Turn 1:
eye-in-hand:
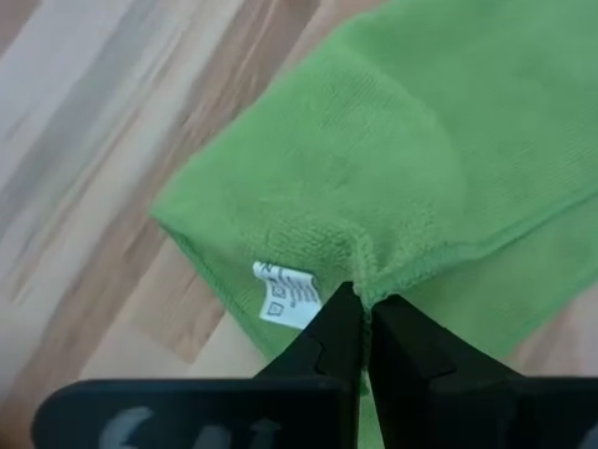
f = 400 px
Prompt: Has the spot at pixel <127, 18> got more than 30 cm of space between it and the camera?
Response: No.

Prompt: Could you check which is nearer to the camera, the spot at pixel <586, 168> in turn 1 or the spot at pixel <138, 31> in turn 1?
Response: The spot at pixel <586, 168> in turn 1.

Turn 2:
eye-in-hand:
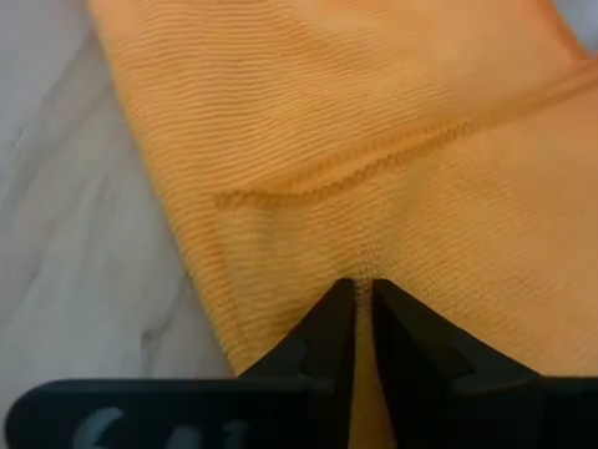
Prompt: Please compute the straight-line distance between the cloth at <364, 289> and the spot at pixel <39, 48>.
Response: 9.6 cm.

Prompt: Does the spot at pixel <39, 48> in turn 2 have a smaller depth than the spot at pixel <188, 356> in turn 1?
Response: Yes.

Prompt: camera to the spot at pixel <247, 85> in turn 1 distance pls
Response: 20.5 cm.

